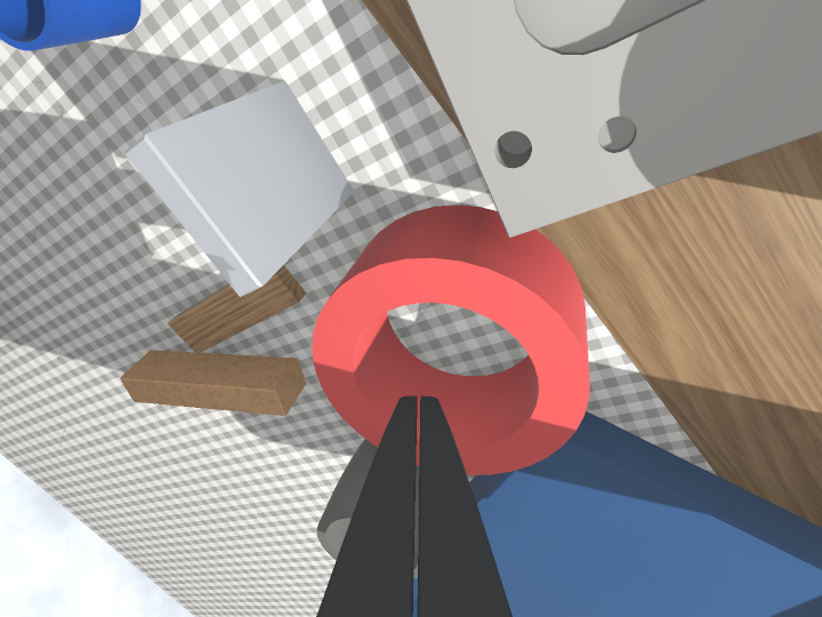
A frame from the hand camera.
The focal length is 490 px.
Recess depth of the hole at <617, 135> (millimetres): 4
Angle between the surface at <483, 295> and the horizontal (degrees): 0
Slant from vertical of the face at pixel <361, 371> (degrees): 0
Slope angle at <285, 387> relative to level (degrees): 90
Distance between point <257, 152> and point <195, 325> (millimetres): 143
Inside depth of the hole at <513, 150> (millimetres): 15
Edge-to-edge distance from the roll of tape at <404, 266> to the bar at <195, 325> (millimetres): 25
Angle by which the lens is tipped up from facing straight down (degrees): 37
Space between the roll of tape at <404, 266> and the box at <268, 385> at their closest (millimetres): 47
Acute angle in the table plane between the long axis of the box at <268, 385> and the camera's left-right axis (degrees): 8
